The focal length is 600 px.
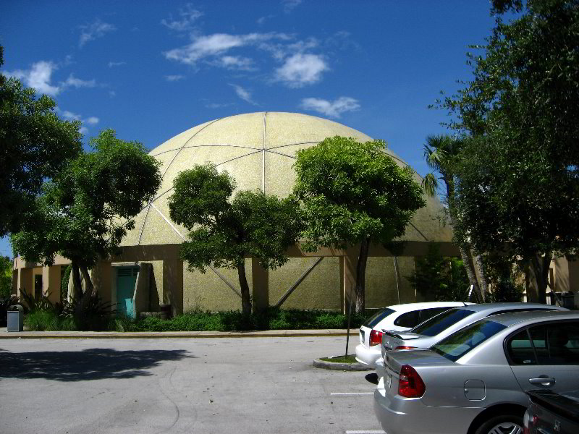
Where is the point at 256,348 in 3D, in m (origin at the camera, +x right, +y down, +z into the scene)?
(-0.97, 3.89, 17.64)

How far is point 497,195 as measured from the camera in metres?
15.8

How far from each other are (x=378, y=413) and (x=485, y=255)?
59.8 ft

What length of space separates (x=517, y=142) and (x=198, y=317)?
52.3 feet

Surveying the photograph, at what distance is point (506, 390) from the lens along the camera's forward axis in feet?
18.3

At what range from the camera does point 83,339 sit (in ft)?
69.6

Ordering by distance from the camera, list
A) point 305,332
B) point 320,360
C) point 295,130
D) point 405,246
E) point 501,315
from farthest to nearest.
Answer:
1. point 295,130
2. point 405,246
3. point 305,332
4. point 320,360
5. point 501,315

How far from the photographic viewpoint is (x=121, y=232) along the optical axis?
80.0 feet

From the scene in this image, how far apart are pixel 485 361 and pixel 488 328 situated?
545mm

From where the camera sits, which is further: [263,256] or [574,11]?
[263,256]

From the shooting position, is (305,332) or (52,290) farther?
(52,290)

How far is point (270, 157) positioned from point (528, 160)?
19.6 meters

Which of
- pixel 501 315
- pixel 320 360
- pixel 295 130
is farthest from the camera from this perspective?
pixel 295 130

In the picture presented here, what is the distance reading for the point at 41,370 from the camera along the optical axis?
42.9 feet

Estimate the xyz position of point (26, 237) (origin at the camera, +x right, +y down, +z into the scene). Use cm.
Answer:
(-1006, 79, 2280)

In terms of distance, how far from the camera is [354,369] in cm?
1227

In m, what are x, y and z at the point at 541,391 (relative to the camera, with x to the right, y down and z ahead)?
(1.83, 1.27, 4.34)

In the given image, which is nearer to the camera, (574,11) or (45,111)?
(574,11)

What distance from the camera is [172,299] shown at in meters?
25.4

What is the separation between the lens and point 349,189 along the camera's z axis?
21531mm

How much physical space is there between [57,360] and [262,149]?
17.9m

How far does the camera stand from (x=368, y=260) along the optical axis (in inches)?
1097

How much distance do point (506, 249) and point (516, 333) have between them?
1609cm
